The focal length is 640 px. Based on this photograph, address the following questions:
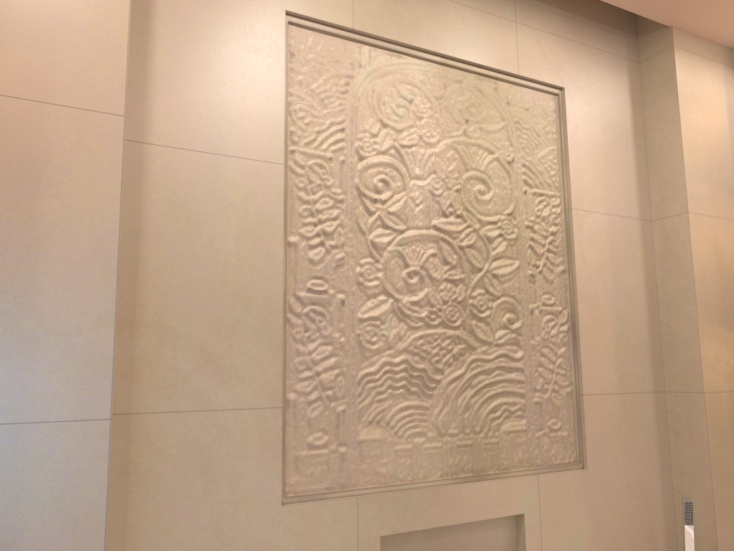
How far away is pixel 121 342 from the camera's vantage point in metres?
1.45

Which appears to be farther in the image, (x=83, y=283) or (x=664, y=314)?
(x=664, y=314)

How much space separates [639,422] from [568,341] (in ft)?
1.35

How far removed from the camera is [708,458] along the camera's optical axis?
85.5 inches

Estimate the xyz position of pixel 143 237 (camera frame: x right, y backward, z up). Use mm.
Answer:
(-530, -1503, 89)

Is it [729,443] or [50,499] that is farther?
[729,443]

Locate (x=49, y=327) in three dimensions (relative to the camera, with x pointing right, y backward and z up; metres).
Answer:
(-0.62, -1.25, -0.10)

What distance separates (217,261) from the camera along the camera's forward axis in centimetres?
158

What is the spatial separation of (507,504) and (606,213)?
1086 millimetres

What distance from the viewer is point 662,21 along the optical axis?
2.37 m

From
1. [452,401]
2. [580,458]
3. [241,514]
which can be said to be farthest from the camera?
[580,458]

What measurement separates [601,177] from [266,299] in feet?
4.49

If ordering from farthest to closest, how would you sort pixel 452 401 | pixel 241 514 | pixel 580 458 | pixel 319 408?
pixel 580 458 → pixel 452 401 → pixel 319 408 → pixel 241 514

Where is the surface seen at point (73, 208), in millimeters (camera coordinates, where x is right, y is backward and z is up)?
(-600, -1299, 137)

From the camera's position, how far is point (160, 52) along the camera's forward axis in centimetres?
158

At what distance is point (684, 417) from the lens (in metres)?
2.26

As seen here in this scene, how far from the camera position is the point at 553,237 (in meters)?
2.20

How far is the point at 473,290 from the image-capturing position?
2.00 m

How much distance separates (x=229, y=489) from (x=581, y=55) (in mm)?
1927

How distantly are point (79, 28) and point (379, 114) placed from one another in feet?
2.82

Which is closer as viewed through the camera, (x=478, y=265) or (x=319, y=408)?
(x=319, y=408)

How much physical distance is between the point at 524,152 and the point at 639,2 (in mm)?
686

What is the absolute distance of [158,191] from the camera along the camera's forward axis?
154 centimetres
